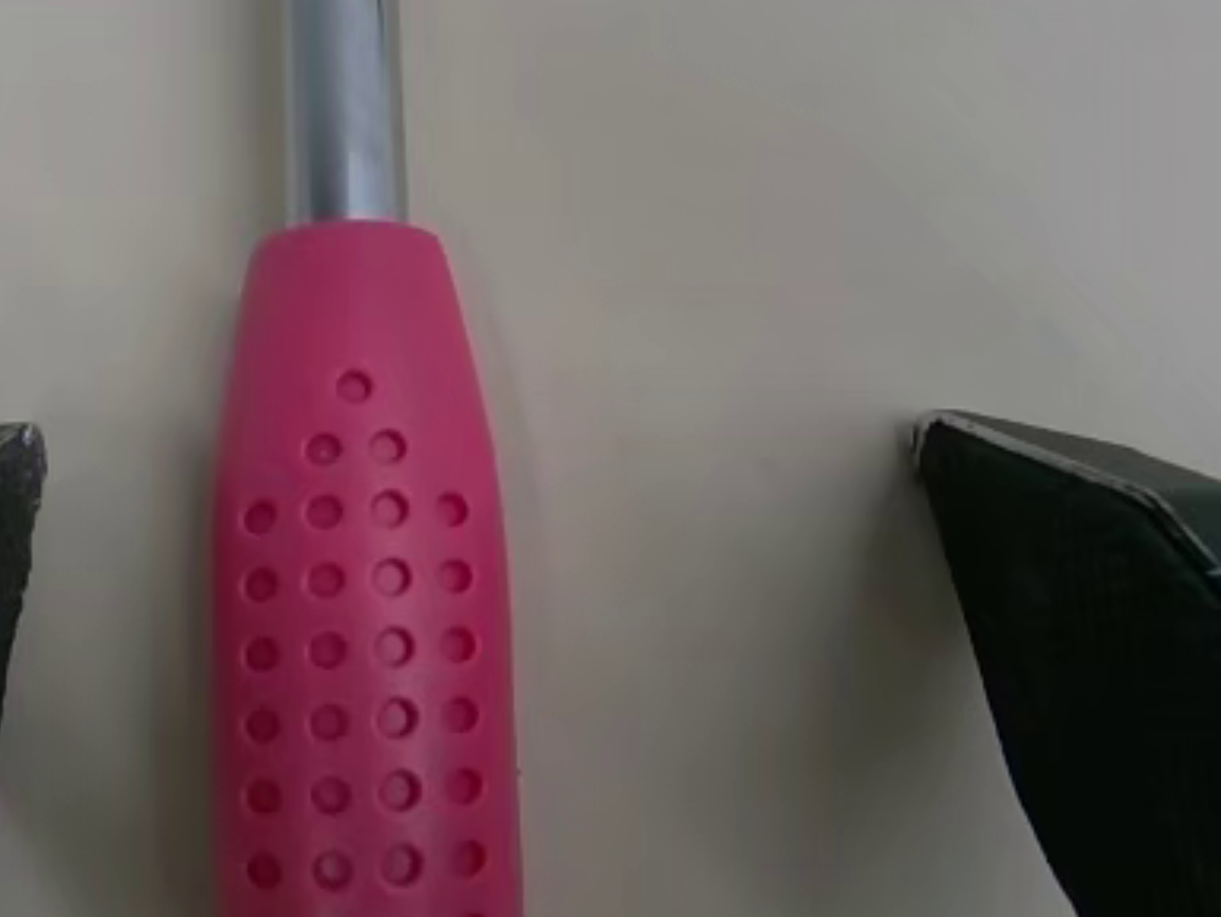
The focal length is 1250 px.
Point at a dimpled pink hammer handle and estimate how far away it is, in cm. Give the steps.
Position in the image: (363, 715)
Edge pixels: (215, 702), (510, 691)
Span in the image = sqrt((510 - 215)**2 + (702 - 691)**2) = 295 px
True span ~ 2.0 cm
Distance from the camera = focal length * true span / span in the image = 1250 * 2.0 / 295 = 8.5 cm
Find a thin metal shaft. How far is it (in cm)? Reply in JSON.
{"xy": [344, 74], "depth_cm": 9.7}
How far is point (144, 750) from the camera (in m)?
0.093
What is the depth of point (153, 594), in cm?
9.5
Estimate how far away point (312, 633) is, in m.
0.083
